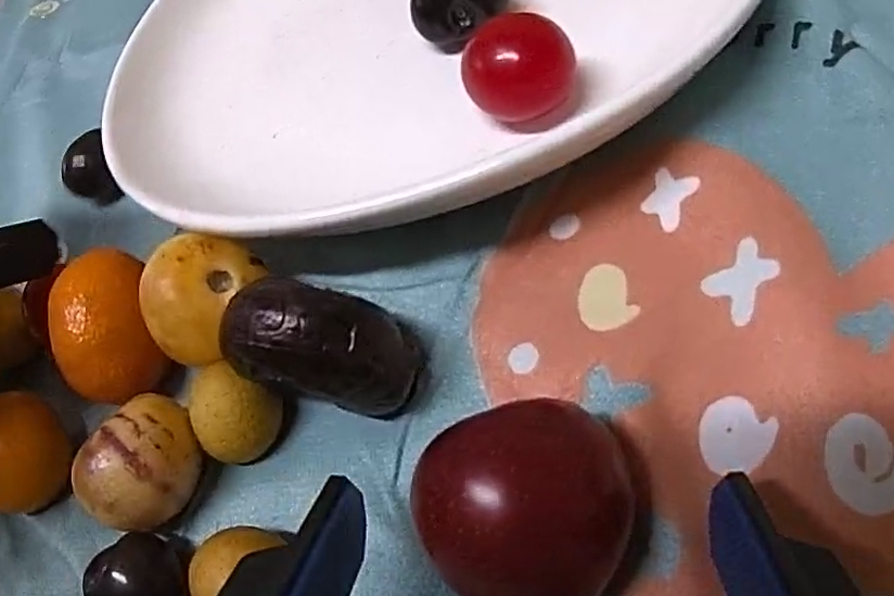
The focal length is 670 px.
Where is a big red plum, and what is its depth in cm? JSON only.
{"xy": [524, 507], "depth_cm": 10.8}
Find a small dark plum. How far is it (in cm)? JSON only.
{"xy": [133, 583], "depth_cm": 12.9}
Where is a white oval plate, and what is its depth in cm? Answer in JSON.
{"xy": [247, 119], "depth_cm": 22.0}
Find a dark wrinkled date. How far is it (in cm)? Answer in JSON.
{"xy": [323, 344], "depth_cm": 13.4}
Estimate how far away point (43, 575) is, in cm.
15.8
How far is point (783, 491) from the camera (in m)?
0.126
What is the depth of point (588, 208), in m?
0.170
